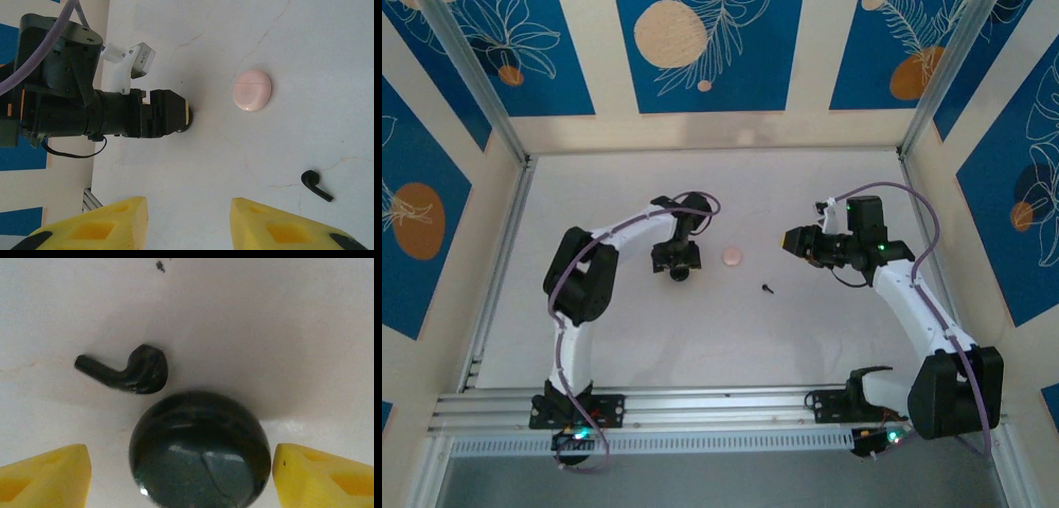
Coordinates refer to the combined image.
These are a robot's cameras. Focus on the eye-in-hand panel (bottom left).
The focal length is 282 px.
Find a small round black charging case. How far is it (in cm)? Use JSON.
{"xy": [198, 458], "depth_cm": 8.6}
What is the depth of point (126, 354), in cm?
10.0
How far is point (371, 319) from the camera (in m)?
0.088
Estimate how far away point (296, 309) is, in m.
0.089
